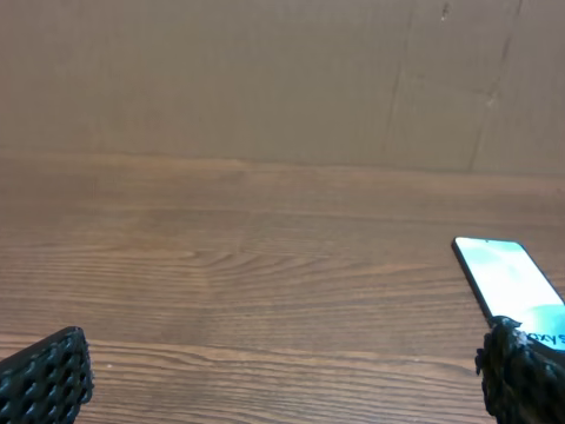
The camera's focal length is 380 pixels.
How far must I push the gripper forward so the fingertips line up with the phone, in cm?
About 21.7 cm.
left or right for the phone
Right.
